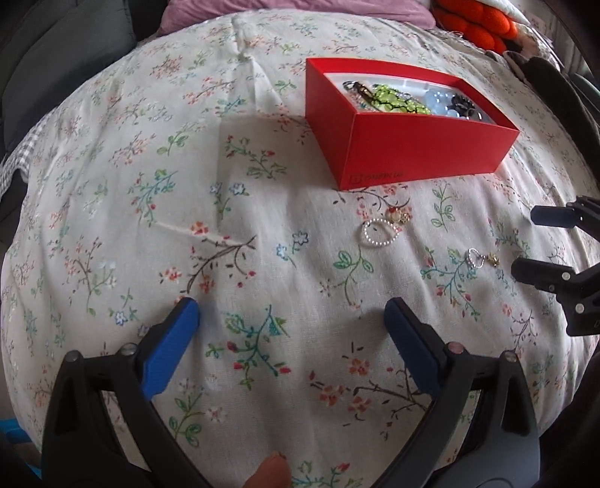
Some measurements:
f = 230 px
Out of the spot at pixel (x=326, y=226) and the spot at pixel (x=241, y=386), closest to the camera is the spot at pixel (x=241, y=386).
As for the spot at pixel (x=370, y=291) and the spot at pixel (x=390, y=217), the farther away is the spot at pixel (x=390, y=217).
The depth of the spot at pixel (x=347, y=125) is 106 millimeters.
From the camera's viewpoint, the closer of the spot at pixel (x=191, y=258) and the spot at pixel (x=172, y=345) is the spot at pixel (x=172, y=345).
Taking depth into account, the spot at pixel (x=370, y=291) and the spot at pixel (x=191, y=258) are 99 millimeters apart.
